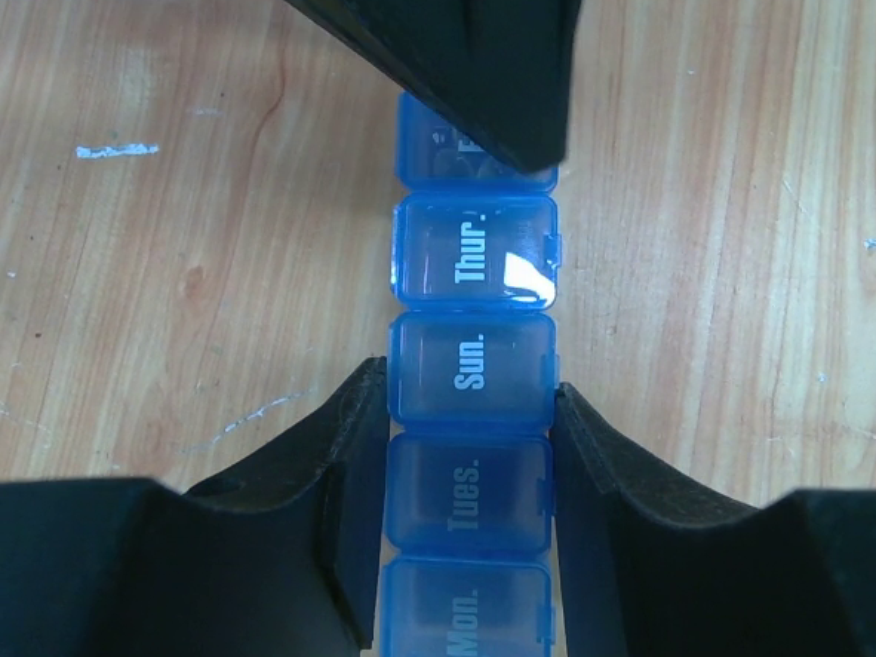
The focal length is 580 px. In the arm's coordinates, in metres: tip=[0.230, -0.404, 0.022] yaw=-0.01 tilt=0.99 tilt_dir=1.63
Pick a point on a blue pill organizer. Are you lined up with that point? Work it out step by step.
Blue pill organizer: pixel (476, 372)
Where the gripper would land, going straight down: (480, 387)
Error right in the picture ≈ 0.000 m
Error up in the picture ≈ 0.003 m
Picture right, in the arm's axes = (cos(yaw), sin(yaw)) = (cos(-0.01), sin(-0.01)) = (1.000, -0.010)
Picture up, in the arm's axes = (-sin(yaw), cos(yaw)) = (0.010, 1.000)
Move = error right · picture right + error up · picture up = 0.000 · (1.000, -0.010) + 0.003 · (0.010, 1.000) = (0.000, 0.003) m
New position = tip + move = (0.230, -0.404) + (0.000, 0.003) = (0.230, -0.401) m
Distance to move = √(0.000² + 0.003²) = 0.003 m
Lined up (within 0.02 m)? 0.003 < 0.02, so yes
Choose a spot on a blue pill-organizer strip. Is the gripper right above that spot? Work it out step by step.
Blue pill-organizer strip: pixel (476, 229)
Where the gripper would land, going straight down: (480, 387)
Error right in the picture ≈ 0.000 m
Error up in the picture ≈ 0.036 m
Picture right, in the arm's axes = (cos(yaw), sin(yaw)) = (cos(-0.01), sin(-0.01)) = (1.000, -0.010)
Picture up, in the arm's axes = (-sin(yaw), cos(yaw)) = (0.010, 1.000)
Move = error right · picture right + error up · picture up = 0.000 · (1.000, -0.010) + 0.036 · (0.010, 1.000) = (0.000, 0.036) m
New position = tip + move = (0.230, -0.404) + (0.000, 0.036) = (0.230, -0.368) m
Distance to move = √(0.000² + 0.036²) = 0.036 m
Lined up (within 0.02 m)? 0.036 ≥ 0.02, so no
